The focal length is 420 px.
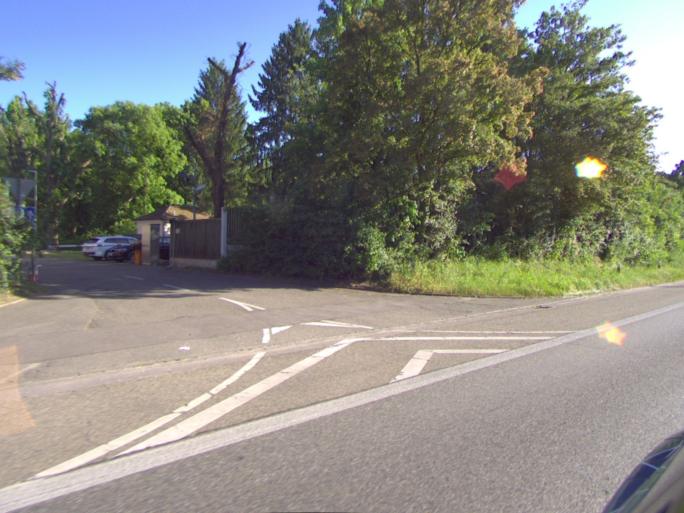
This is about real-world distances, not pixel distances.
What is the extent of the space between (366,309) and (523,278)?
31.6ft

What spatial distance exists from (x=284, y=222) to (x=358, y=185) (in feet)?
9.11

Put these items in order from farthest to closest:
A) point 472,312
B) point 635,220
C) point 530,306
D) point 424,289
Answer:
point 635,220
point 424,289
point 530,306
point 472,312

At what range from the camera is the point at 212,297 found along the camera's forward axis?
10.8 metres

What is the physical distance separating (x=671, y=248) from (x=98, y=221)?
77351mm

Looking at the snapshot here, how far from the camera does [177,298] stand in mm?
10442

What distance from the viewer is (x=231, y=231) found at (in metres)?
17.3

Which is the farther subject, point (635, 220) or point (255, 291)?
point (635, 220)

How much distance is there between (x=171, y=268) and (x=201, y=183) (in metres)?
3.97

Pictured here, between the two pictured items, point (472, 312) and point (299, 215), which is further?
point (299, 215)

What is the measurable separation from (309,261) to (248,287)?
12.1 ft

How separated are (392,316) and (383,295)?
3191mm

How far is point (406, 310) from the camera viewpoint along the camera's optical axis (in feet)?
36.6

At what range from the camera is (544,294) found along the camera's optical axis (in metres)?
16.1

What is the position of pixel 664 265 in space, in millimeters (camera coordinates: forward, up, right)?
(29466, -570, 21111)

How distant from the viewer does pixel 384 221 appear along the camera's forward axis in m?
15.7

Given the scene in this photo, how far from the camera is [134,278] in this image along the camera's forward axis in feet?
44.8

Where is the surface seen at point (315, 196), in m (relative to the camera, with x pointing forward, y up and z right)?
(15.88, 2.19, -1.01)

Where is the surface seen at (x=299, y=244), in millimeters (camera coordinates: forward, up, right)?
(14884, 413, -1508)

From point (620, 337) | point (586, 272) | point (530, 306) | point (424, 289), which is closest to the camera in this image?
point (620, 337)

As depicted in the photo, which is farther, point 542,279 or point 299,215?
point 542,279

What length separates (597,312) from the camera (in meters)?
12.0

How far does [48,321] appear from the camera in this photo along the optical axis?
762 centimetres
